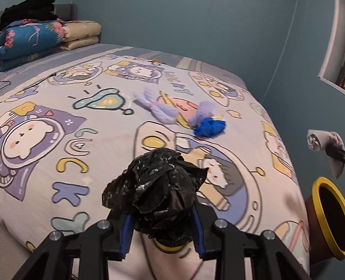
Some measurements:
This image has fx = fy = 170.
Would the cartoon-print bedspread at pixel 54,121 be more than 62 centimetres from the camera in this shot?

No.

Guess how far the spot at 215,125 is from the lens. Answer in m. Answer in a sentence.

In camera coordinates, the spot at 215,125 has a depth of 0.394 metres.

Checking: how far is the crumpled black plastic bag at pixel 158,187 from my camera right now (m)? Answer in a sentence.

Looking through the camera, the crumpled black plastic bag at pixel 158,187 is about 0.092 metres away.

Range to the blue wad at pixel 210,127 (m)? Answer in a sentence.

The camera is separated from the blue wad at pixel 210,127 by 0.378 metres.

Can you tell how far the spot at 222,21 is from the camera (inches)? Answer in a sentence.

In this image, the depth of the spot at 222,21 is roughly 50.7 inches.

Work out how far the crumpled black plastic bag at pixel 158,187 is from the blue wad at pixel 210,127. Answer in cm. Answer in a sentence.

As the crow flies, the crumpled black plastic bag at pixel 158,187 to the blue wad at pixel 210,127 is 30.7 centimetres.

